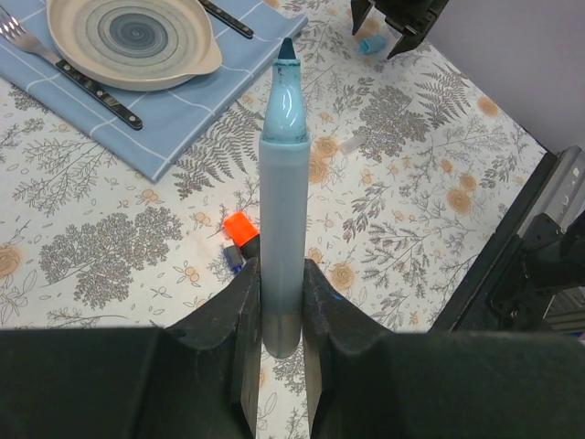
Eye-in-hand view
Q: what is distance of the marker at (285, 139) to the camera
Report lengths in centimetres. Format: JSON
A: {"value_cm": 9.4}
Q: Let's figure out how wide the bright orange cap is. Report lengths in centimetres. Format: JSON
A: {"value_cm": 2.6}
Q: camera to the bright orange cap distance pls
Report lengths in centimetres. Format: JSON
A: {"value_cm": 37.7}
